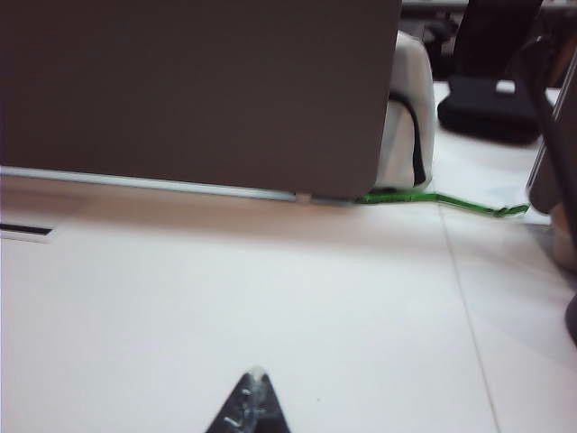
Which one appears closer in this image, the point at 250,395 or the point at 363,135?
the point at 250,395

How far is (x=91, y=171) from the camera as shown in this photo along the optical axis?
2.047 feet

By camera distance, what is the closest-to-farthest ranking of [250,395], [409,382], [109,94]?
[250,395]
[409,382]
[109,94]

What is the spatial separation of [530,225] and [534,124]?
0.31 metres

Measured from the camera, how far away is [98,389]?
0.35 meters

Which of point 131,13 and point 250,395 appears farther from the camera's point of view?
point 131,13

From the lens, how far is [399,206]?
2.016 feet

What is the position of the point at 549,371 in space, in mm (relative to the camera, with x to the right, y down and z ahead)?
(235, 143, 377)

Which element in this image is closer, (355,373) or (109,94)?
(355,373)

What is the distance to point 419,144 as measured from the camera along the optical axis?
0.61m

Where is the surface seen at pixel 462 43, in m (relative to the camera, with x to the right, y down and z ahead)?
(1.173, -1.188, 2.857)

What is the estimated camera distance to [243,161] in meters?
0.58

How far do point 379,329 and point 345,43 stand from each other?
31.8cm

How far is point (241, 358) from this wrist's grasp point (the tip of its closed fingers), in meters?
0.30

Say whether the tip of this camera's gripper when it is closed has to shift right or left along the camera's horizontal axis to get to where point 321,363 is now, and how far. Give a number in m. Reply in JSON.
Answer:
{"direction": "right", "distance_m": 0.034}

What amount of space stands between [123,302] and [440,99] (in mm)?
870

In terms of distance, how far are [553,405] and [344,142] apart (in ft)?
1.17

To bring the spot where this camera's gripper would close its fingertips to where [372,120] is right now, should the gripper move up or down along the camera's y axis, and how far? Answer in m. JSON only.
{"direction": "up", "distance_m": 0.157}

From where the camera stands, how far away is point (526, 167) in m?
0.73

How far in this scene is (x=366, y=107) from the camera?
0.51m

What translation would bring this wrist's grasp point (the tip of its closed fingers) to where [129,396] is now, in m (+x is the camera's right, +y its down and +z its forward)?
(-0.129, 0.115, 0.251)

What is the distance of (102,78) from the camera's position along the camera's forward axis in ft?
1.75

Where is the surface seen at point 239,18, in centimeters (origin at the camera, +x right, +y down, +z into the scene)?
(-6.2, -22.4, 47.0)

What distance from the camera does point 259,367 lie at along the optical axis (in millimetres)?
373

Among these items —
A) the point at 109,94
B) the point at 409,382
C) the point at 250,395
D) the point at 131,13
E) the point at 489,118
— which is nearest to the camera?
the point at 250,395

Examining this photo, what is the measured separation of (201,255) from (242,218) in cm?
9.3

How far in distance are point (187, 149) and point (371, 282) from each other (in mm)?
312
